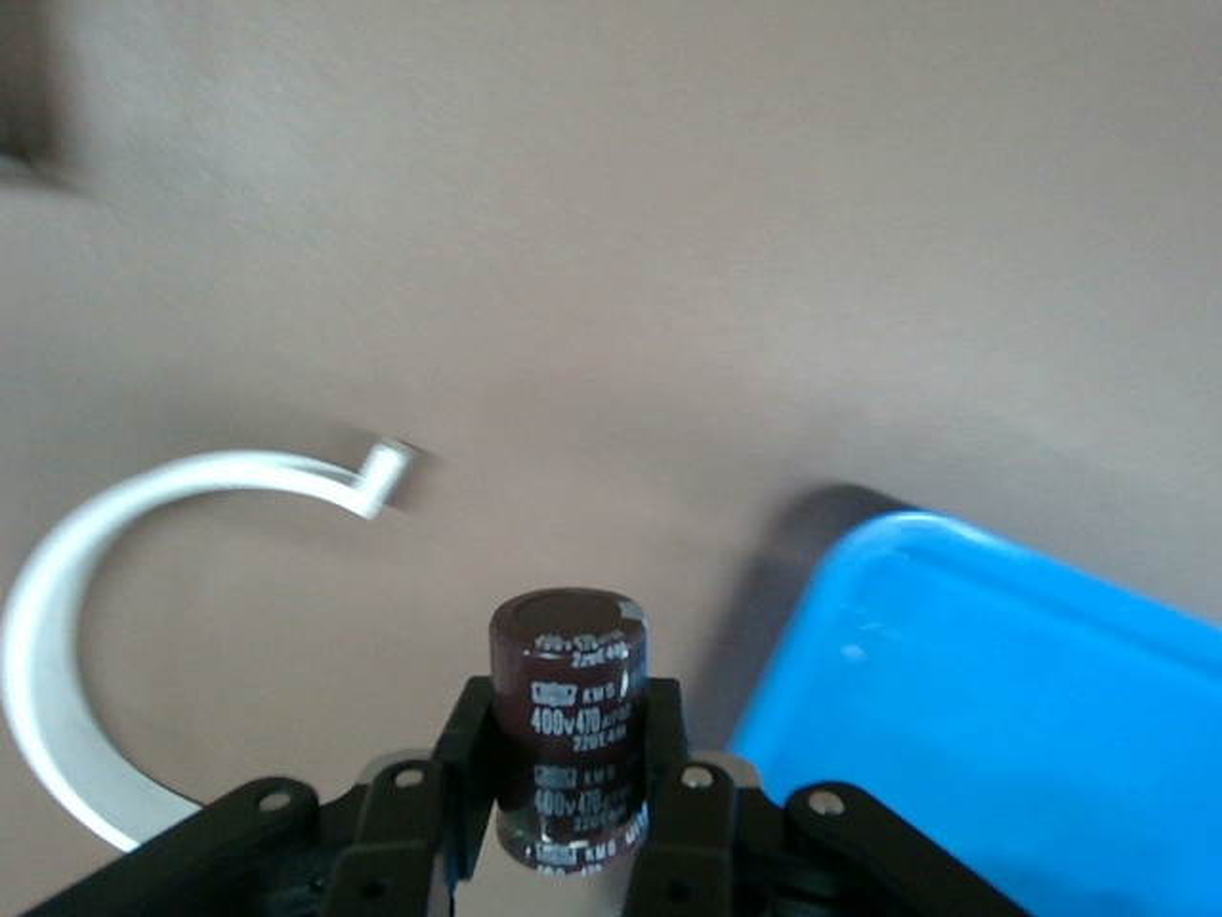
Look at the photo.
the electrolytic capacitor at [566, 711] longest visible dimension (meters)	0.05
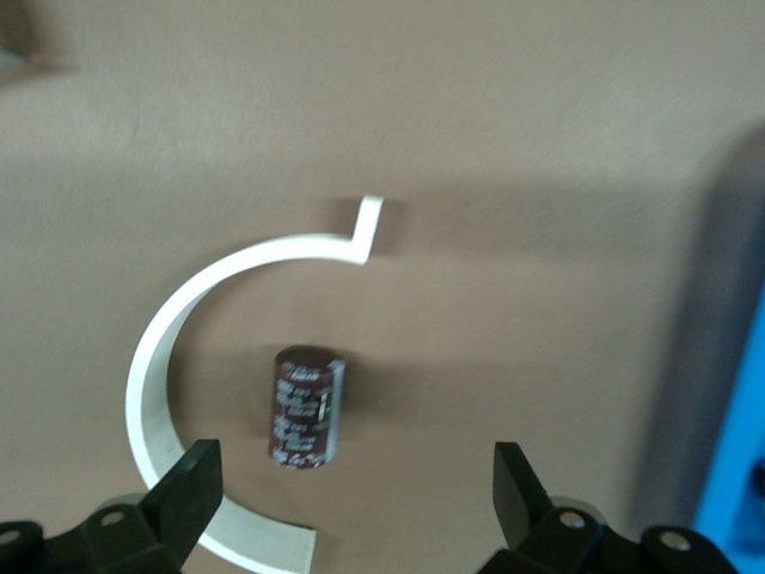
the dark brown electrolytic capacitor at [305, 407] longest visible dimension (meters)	0.05
